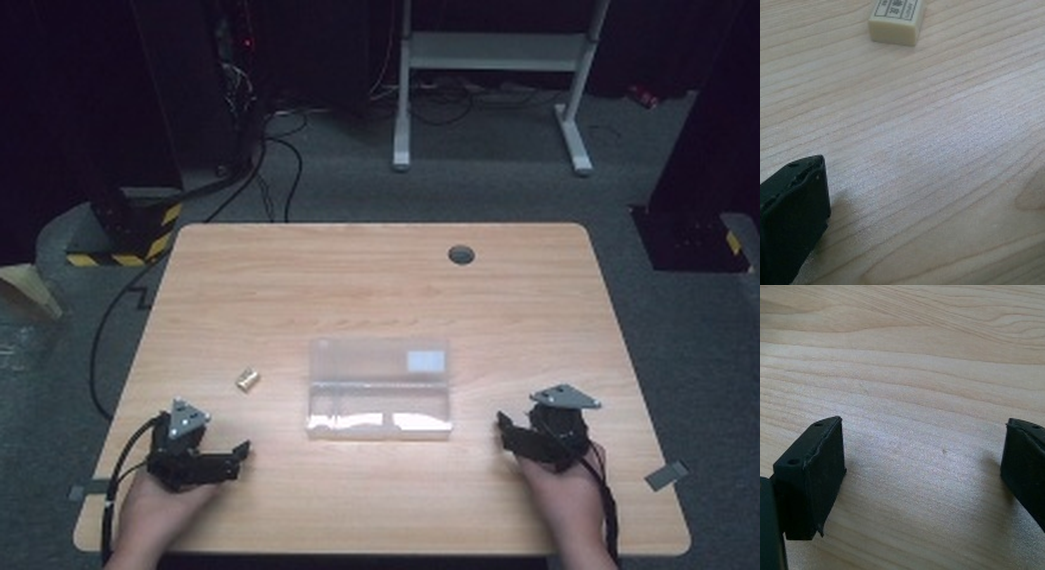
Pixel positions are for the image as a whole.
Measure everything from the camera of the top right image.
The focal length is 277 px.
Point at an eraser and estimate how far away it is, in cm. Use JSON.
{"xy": [897, 20], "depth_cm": 12.6}
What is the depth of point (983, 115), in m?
0.119
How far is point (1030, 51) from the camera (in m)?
0.135
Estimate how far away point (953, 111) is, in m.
0.119
